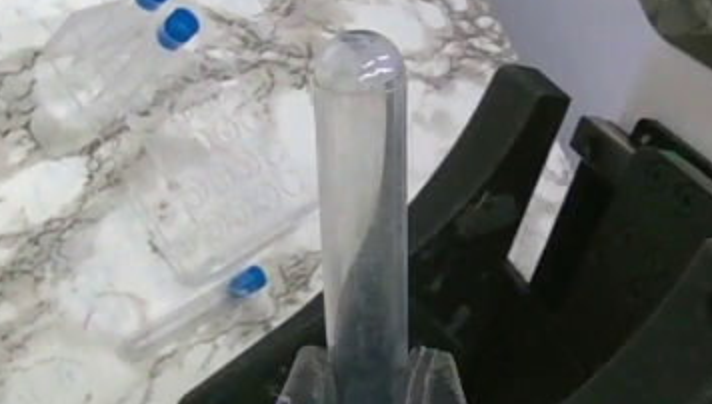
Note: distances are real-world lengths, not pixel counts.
I'm wondering how far the spot at <73, 361> is from the spot at <487, 75>. Round it.
My estimate is 41 centimeters.
Work out which of the spot at <73, 361> and the spot at <389, 199> is closer to the camera.
It looks like the spot at <389, 199> is nearer.
Which of the spot at <611, 201> or the spot at <133, 281> is the shorter distance from the camera?
It looks like the spot at <611, 201> is nearer.
From the viewpoint of this shot, is the spot at <665, 361> under 20 centimeters away?
Yes.
What is the depth value of the spot at <487, 75>? Round it.
About 68 centimeters from the camera.
